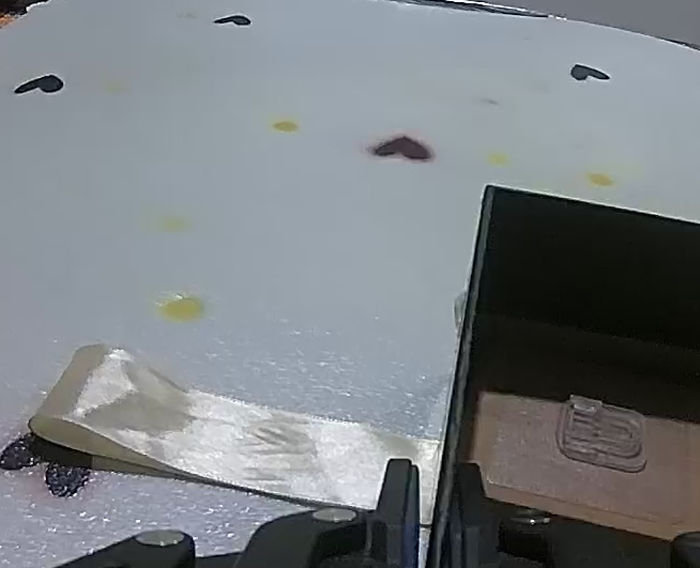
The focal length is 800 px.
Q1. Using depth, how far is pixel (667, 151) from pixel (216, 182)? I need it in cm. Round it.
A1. Around 25cm.

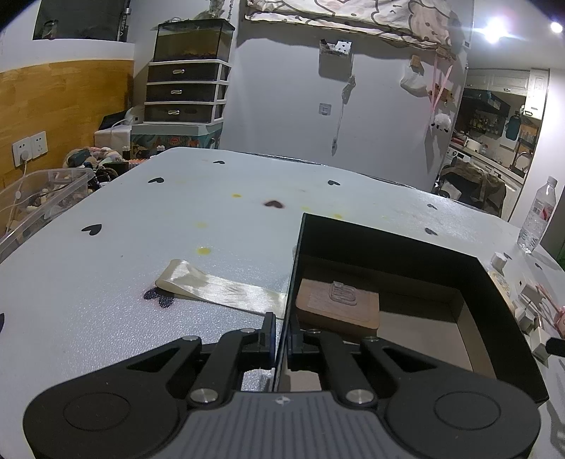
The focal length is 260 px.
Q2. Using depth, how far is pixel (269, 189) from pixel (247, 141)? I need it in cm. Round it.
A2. Around 87cm.

